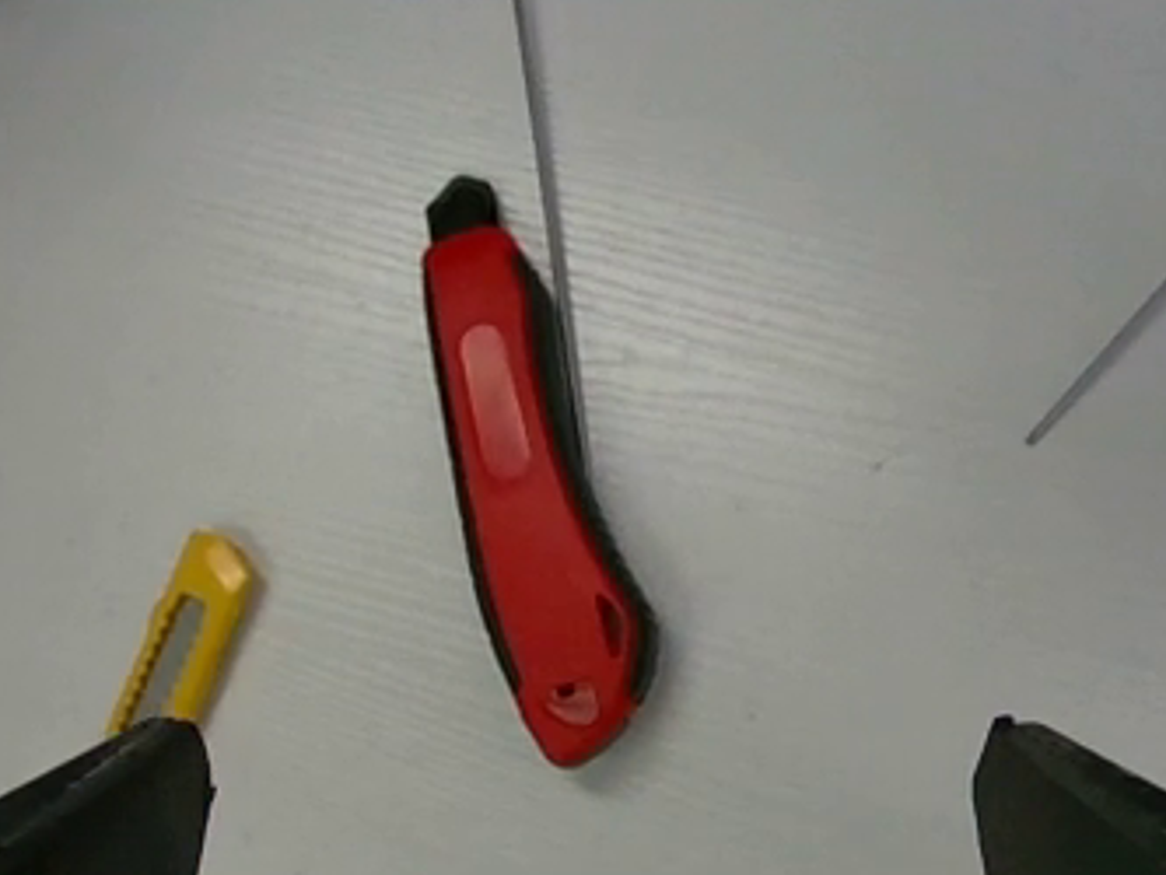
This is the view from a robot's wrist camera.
Question: Check whether the width of the red knife @ (530, 512) is under 1 centimeter.
Answer: nope

Question: How far is the yellow knife @ (183, 628) from where the picture was taken? Round it.
Answer: 37 centimeters

